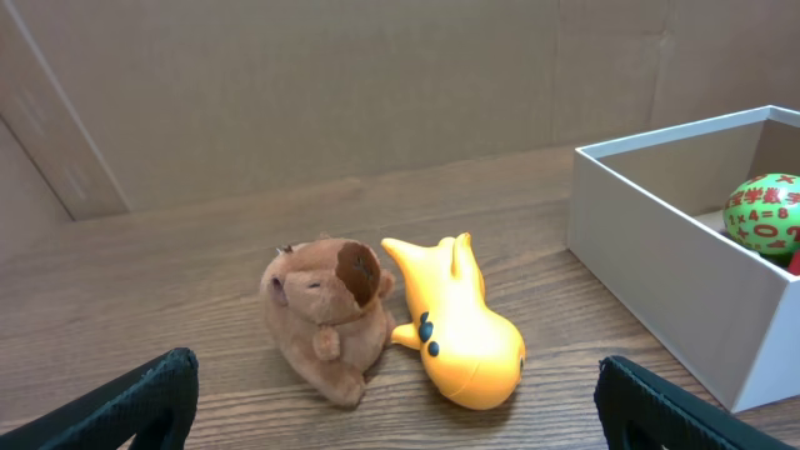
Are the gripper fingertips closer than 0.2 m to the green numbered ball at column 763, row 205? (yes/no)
no
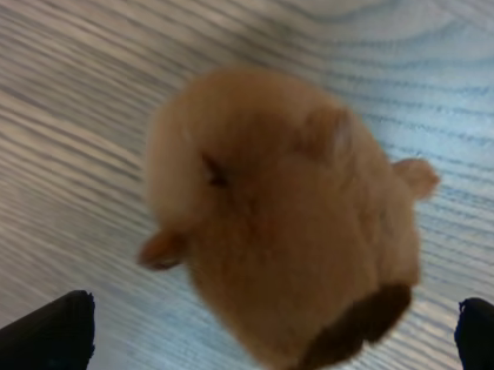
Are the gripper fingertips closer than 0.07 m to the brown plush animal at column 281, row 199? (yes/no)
yes
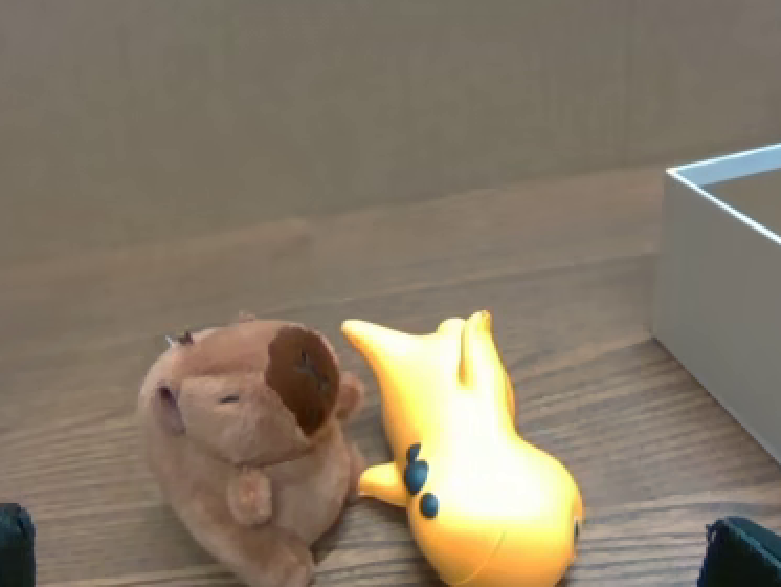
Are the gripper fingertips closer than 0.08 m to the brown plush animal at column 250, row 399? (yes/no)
no
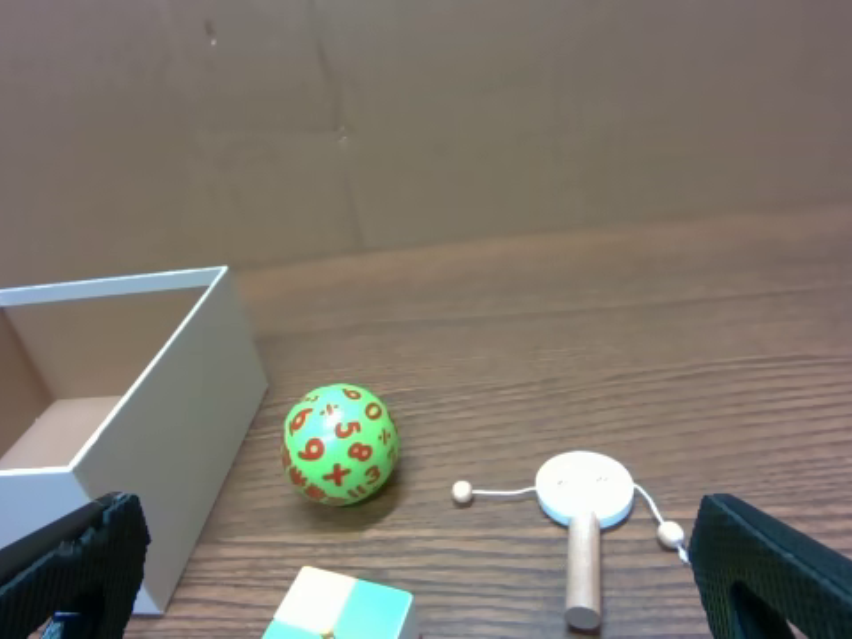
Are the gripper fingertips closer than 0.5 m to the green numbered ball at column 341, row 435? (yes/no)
yes
